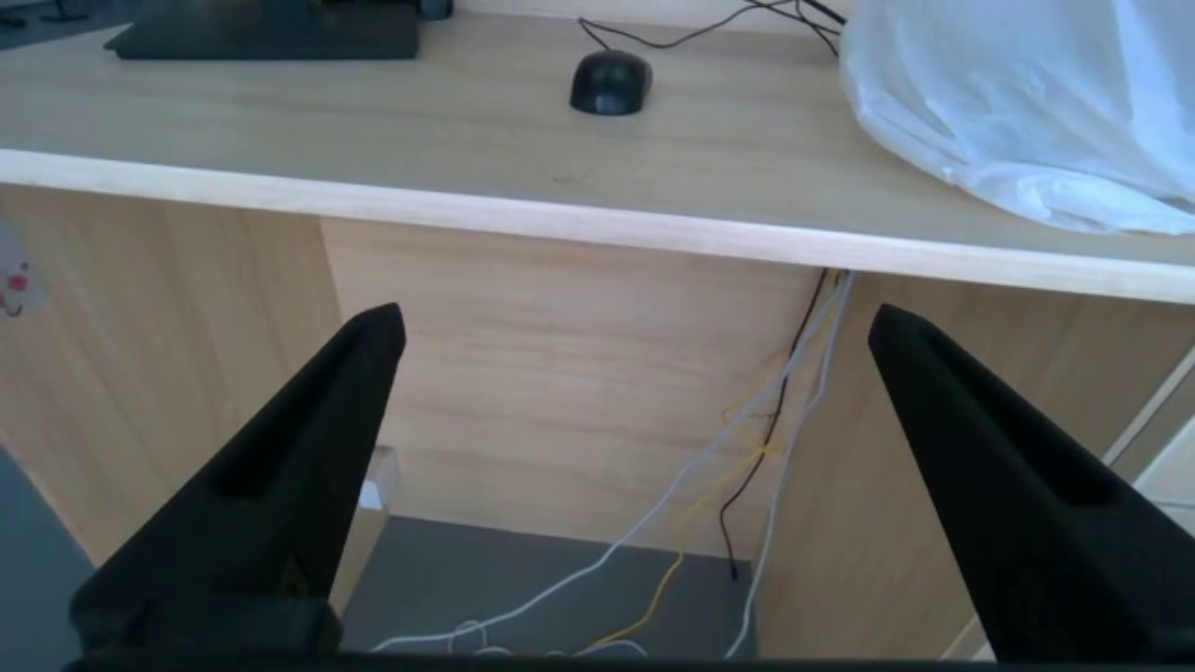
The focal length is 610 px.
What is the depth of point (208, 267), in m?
0.658
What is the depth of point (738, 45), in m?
0.566
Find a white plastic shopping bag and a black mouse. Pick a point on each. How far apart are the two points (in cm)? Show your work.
White plastic shopping bag: at (1022, 94), depth ~ 27.8 cm
Black mouse: at (611, 81), depth ~ 39.7 cm
Gap in the image plane ~ 19.4 cm
Depth gap = 39.7 - 27.8 = 11.9 cm
Straight-line distance = sqrt(gap in the image plane**2 + depth gap**2) = sqrt(19.4**2 + 11.9**2) = 22.8 cm
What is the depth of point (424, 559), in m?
1.130
